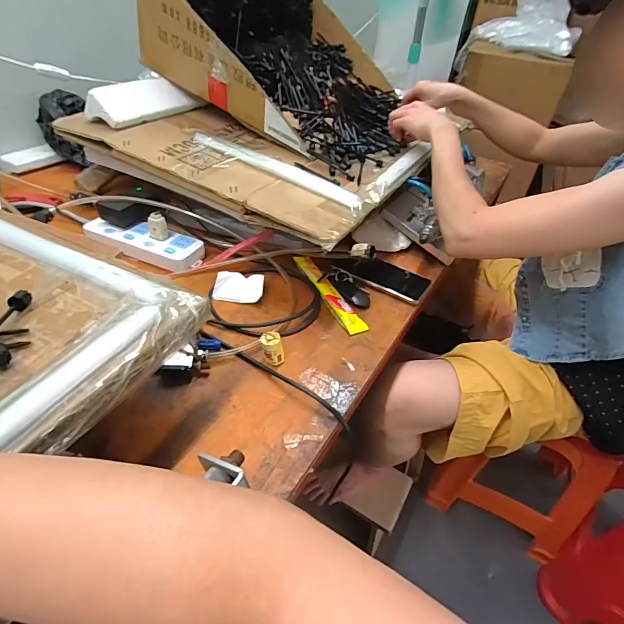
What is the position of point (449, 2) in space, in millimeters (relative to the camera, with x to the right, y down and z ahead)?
(712, -1597, 2057)

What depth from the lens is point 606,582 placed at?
876 millimetres

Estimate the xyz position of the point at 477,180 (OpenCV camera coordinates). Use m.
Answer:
(0.357, -0.284, 0.861)

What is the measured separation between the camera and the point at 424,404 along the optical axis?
24.37 inches

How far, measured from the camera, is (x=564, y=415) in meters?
0.668

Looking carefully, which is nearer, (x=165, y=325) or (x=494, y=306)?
(x=165, y=325)

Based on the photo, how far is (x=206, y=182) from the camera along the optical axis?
614mm

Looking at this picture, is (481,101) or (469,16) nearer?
(481,101)

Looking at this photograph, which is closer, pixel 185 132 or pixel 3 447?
pixel 3 447

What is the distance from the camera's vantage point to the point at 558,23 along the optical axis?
169.9 cm

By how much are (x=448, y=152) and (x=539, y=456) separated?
105.9cm

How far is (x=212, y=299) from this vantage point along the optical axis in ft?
1.989

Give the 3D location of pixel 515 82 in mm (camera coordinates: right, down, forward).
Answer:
(938, -1058, 1832)

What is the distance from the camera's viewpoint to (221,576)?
136 mm

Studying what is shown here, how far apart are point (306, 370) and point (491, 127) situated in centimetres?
74.9

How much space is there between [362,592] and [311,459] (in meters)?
0.294

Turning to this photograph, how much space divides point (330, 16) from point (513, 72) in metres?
1.269

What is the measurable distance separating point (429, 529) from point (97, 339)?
3.649ft

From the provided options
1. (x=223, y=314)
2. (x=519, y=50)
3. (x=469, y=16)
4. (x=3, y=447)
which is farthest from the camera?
(x=469, y=16)

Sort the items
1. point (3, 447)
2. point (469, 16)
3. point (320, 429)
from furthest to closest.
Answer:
point (469, 16) → point (320, 429) → point (3, 447)

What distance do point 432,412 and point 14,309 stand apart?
54.9 cm

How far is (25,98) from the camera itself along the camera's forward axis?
0.864 meters

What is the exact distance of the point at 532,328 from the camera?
0.702m
